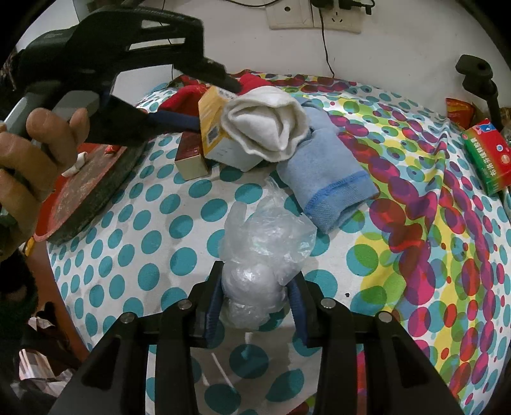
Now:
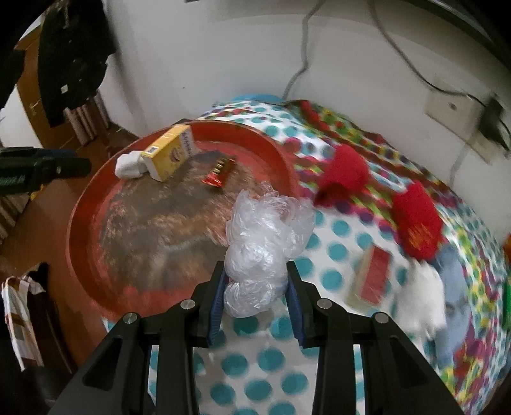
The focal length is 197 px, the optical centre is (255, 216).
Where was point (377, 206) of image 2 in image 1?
hidden
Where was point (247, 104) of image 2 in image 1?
[145, 97]
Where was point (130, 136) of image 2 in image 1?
hidden
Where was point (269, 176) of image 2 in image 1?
hidden
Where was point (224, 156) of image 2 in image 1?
hidden
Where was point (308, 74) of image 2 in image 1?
hidden
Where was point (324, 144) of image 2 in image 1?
hidden
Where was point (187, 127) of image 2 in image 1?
hidden
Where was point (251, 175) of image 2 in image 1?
hidden
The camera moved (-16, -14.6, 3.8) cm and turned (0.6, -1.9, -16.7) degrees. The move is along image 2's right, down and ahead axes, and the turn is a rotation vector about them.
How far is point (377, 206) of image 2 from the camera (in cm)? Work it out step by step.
Same point in image 1: hidden, so can't triangulate
Estimated depth ≈ 23.6 cm
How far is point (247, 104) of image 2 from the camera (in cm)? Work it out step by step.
Same point in image 1: (145, 97)
Lens distortion: too large to triangulate
Estimated depth ≈ 36.5 cm
